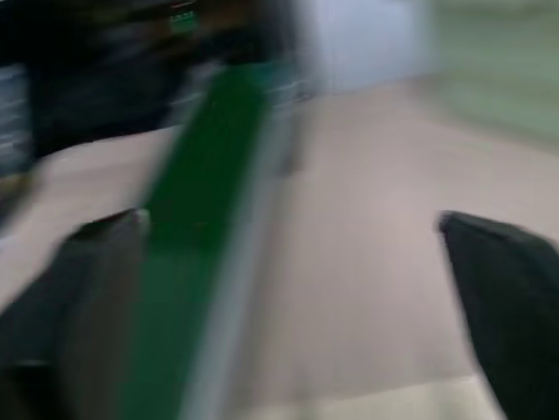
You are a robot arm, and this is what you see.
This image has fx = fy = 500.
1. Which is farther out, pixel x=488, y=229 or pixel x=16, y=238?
pixel x=16, y=238
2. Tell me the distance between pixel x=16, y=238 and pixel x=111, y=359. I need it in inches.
16.5 inches
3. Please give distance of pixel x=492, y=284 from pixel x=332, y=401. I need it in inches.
7.5 inches
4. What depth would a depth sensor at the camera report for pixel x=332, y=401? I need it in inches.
10.1 inches
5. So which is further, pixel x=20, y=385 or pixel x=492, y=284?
pixel x=492, y=284
